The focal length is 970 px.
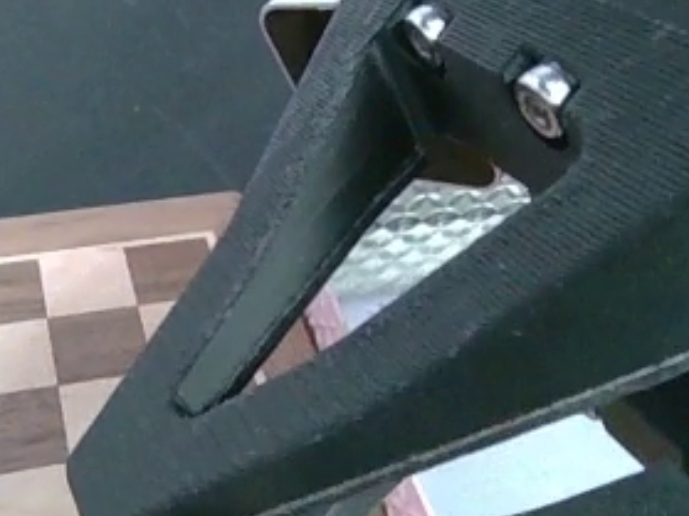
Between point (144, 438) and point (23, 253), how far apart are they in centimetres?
25.2

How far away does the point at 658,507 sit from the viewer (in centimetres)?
11.3

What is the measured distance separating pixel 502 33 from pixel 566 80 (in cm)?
1.1

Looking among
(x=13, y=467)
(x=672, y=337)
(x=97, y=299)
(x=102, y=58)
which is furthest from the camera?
(x=102, y=58)

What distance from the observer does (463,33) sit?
0.10 meters

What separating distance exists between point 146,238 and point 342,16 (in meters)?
0.24

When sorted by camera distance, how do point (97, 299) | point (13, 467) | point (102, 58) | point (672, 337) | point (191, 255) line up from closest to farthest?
point (672, 337) → point (13, 467) → point (97, 299) → point (191, 255) → point (102, 58)

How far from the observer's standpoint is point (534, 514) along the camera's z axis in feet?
0.38

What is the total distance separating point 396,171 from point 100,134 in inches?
13.12

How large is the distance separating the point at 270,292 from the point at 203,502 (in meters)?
0.03

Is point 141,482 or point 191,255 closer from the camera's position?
point 141,482

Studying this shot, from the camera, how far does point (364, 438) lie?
87 millimetres

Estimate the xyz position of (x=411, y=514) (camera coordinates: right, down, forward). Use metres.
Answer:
(0.017, 0.069, 0.261)

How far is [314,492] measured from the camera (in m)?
0.09

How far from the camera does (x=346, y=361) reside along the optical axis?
8.9 cm

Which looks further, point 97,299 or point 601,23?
point 97,299

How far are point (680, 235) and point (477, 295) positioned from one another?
0.055ft

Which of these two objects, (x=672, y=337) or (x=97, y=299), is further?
(x=97, y=299)

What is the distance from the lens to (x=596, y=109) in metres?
0.08

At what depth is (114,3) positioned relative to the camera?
516 mm

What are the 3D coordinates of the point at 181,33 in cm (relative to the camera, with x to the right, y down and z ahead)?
(-8.5, -11.7, 50.0)

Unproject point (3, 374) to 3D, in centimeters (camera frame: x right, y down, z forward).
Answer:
(-10.6, 3.6, 29.3)

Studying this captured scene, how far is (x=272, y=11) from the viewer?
0.586 ft
